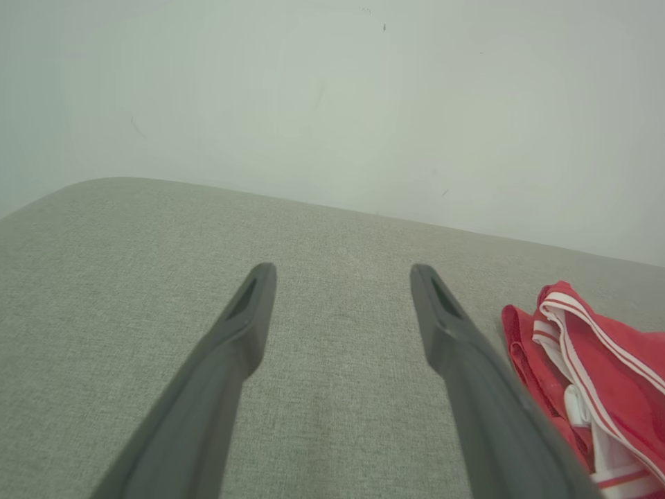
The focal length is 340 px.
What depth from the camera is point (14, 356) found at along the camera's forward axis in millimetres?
200

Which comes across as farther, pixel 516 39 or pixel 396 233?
pixel 516 39

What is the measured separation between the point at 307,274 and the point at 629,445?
0.25 metres

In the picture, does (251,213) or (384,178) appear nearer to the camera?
(251,213)

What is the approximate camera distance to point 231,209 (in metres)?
0.41

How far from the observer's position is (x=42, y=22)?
0.52 meters

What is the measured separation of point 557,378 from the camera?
0.23 m

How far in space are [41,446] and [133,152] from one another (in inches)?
22.60

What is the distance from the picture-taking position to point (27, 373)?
0.632 ft

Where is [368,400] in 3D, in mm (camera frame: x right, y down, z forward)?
(24, 98, 213)

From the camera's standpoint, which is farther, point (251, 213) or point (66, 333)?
point (251, 213)

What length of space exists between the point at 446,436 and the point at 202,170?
59.4 cm

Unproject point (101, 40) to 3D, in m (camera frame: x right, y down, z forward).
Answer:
(-0.372, -0.337, 0.534)

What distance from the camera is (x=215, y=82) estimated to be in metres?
0.56

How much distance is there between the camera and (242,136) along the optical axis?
1.990 ft

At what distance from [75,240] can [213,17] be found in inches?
16.34

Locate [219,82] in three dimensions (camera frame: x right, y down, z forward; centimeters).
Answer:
(-18.8, -28.0, 56.6)

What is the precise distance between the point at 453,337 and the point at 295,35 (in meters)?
0.59

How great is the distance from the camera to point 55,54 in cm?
54.1

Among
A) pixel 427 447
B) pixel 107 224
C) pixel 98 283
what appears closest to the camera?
pixel 427 447

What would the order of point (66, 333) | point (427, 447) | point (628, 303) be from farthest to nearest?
point (628, 303), point (66, 333), point (427, 447)

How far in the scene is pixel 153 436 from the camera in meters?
0.06

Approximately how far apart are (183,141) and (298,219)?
1.108 ft
